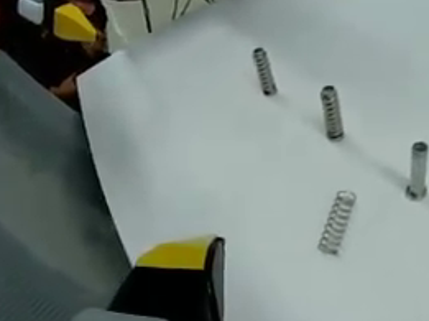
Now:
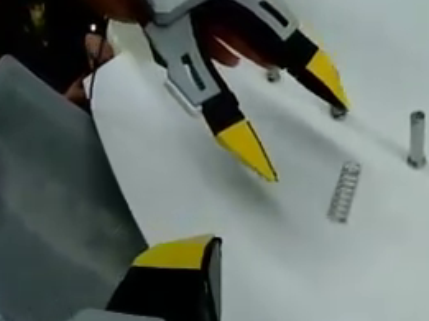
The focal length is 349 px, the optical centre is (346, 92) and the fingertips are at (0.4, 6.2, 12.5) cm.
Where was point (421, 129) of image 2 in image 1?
[423, 161]
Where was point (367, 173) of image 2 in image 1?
[362, 203]
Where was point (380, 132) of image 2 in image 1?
[379, 159]
